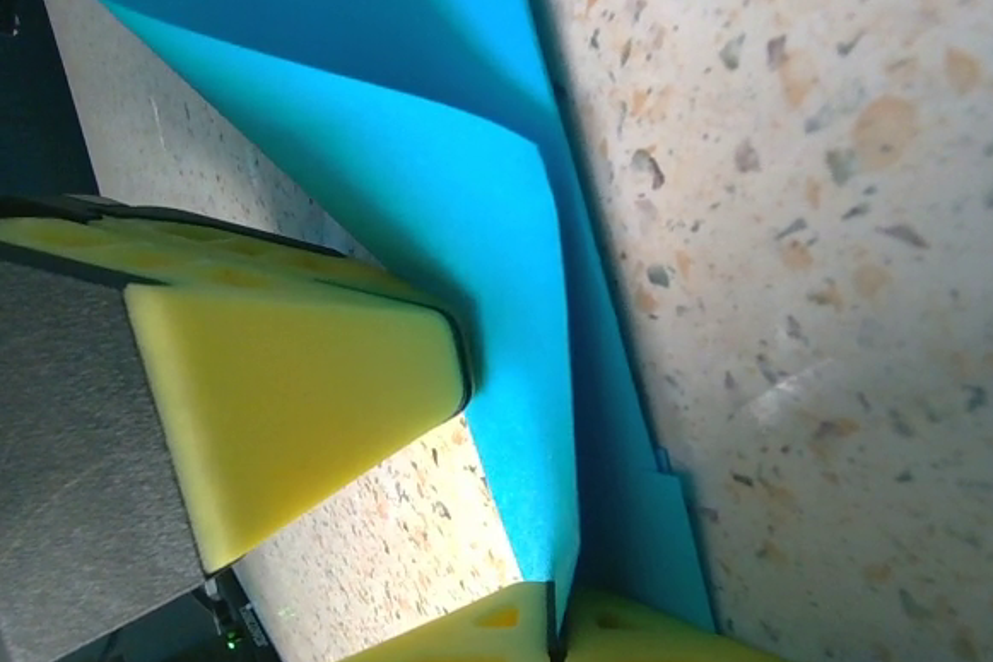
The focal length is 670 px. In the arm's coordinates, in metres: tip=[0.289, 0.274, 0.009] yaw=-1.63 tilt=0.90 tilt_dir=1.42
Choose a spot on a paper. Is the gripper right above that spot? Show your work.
Paper: at (385, 76)
Spot straight below the gripper: (587, 601)
Offset right in the picture ≈ -0.030 m
Offset up in the picture ≈ 0.070 m
Picture right, in the arm's axes = (cos(yaw), sin(yaw)) = (cos(-1.63), sin(-1.63)) = (-0.059, -0.998)
Picture up, in the arm's axes = (-sin(yaw), cos(yaw)) = (0.998, -0.059)
Move = offset right × picture right + offset up × picture up = -0.030 × (-0.059, -0.998) + 0.070 × (0.998, -0.059) = (0.072, 0.026) m
New position = tip + move = (0.289, 0.274) + (0.072, 0.026) = (0.361, 0.300) m
Distance to move = √(0.072² + 0.026²) = 0.077 m
Lined up (within 0.02 m)? 0.077 ≥ 0.02, so no
